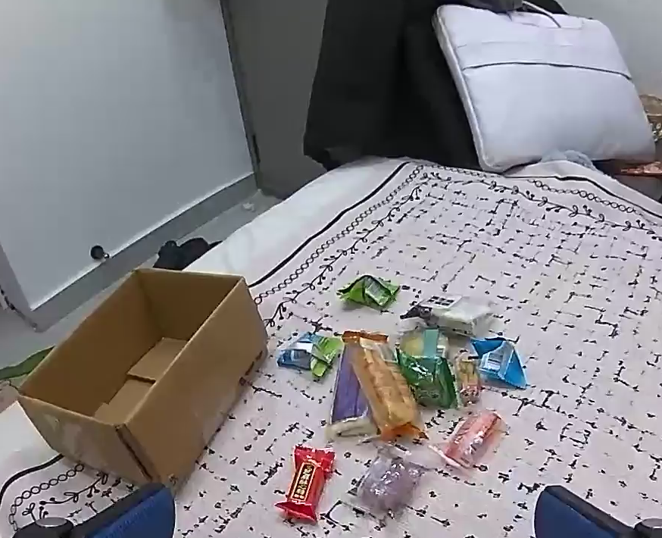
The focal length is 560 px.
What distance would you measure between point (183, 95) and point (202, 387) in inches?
54.94

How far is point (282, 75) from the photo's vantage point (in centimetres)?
165.1

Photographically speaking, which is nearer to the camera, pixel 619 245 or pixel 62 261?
pixel 619 245

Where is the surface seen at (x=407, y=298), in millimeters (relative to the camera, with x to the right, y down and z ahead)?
(82, 31, 598)

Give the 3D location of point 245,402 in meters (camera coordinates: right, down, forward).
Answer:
(-0.081, 0.124, 0.514)

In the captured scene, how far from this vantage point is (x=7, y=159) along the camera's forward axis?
1.28m

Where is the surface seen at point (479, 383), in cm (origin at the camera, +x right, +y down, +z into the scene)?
(12.7, 9.6, 46.2)

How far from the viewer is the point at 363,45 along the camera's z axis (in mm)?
810

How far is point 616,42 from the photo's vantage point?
0.96 metres

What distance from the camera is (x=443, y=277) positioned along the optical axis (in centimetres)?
61.8

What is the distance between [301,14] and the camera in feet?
4.87

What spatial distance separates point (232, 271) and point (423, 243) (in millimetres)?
237

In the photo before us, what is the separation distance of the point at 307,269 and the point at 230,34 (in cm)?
131.5

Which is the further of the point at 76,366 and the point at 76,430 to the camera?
the point at 76,366

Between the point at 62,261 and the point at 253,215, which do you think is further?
the point at 253,215

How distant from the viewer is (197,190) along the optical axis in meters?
1.79

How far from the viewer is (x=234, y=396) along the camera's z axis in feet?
1.65

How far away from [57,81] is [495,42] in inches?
43.98

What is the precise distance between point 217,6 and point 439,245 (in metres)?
1.35

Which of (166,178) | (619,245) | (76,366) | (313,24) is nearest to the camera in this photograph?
(76,366)

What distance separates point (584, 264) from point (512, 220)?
0.13 meters

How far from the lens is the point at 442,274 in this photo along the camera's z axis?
62.2 centimetres

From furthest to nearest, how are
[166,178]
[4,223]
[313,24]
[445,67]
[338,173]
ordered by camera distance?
[166,178] → [313,24] → [4,223] → [338,173] → [445,67]
